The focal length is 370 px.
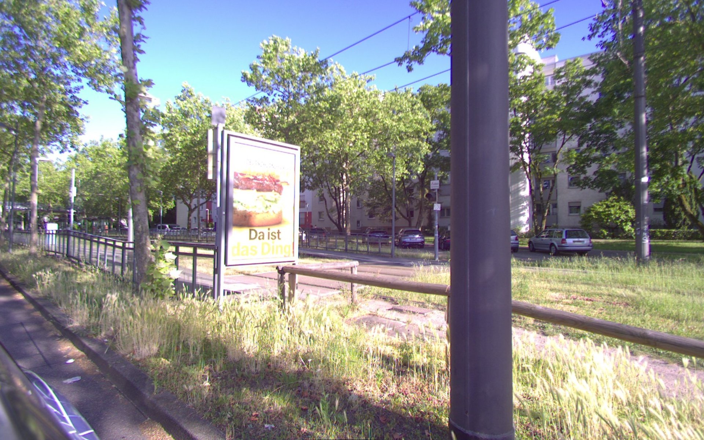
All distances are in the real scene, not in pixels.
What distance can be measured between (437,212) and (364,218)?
37.0 ft

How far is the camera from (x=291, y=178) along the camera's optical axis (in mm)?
6224

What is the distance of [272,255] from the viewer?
232 inches

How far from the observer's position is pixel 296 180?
6.31 m

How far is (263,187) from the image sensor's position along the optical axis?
5.81 metres

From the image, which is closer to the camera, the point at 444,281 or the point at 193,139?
the point at 444,281

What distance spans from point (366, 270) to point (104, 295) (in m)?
7.38

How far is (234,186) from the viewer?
5.40m

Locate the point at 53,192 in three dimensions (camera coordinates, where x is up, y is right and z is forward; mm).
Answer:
(4306, -49952, 62345)

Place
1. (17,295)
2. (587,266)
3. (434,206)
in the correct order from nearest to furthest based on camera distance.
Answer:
(17,295)
(587,266)
(434,206)

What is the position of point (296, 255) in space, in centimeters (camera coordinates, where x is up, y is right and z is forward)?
(-60, -85, 625)

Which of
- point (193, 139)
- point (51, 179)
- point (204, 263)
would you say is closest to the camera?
point (204, 263)

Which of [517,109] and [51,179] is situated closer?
[517,109]

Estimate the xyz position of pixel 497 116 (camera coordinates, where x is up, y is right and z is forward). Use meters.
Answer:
(0.53, 0.80, 1.94)

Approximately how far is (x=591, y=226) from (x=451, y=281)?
31188 mm

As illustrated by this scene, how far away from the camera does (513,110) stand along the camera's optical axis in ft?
6.44

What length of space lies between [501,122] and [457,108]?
0.30 metres

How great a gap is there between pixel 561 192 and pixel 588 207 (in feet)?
15.2

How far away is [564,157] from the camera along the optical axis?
126 ft

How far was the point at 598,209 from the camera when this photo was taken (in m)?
32.6

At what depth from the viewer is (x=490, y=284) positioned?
8.00 m

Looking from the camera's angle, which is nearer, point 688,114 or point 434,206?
point 688,114

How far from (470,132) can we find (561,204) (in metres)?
42.6
